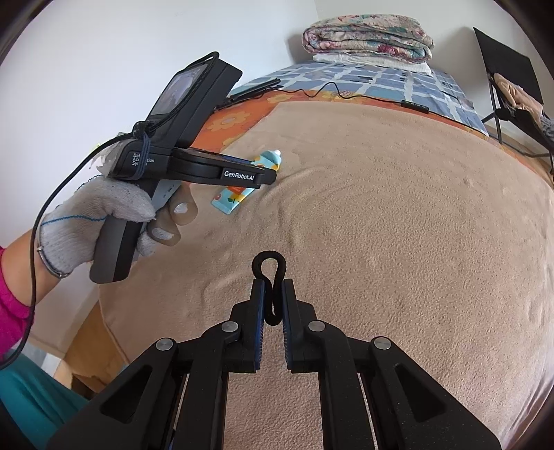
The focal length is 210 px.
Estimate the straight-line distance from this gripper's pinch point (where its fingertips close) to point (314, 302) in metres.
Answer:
0.044

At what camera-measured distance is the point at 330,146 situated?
273 millimetres

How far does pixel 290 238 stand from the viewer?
0.195m

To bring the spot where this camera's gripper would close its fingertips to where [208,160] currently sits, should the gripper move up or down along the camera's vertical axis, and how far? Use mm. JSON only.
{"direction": "up", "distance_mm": 85}

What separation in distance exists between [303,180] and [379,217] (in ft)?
0.317

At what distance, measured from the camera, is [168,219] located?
0.169 m

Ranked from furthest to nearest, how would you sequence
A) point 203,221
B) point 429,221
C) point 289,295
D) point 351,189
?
point 203,221 → point 351,189 → point 429,221 → point 289,295

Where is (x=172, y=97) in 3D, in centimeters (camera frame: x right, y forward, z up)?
(-7.7, 12.6, 10.2)

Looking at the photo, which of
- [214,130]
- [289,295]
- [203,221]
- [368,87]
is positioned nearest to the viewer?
[289,295]

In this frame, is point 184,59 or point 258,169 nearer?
point 258,169

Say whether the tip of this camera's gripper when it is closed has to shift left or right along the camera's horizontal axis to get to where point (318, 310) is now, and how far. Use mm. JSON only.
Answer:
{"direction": "right", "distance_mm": 33}

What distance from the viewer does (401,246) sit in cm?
16.4

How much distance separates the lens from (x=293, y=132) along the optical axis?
31.7 cm

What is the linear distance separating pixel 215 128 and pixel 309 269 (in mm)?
407

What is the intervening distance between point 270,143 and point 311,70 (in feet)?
2.628

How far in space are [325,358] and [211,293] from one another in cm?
13.8

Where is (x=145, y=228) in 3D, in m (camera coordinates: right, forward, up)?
(-0.109, 0.158, 0.001)

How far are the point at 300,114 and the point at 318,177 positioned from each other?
7.78 inches

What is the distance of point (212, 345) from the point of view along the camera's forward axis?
67 millimetres

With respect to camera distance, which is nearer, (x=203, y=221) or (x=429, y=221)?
(x=429, y=221)

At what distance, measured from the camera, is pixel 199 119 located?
128 mm

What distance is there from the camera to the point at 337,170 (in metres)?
0.240

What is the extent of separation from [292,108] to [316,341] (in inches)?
16.83

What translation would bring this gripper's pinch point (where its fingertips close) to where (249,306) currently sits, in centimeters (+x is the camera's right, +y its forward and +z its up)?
(-1.2, -3.6, 0.1)

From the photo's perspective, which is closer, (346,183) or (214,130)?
(346,183)

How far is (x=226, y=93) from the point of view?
13.1cm

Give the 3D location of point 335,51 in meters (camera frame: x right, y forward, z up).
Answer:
(0.349, 0.834, 0.993)
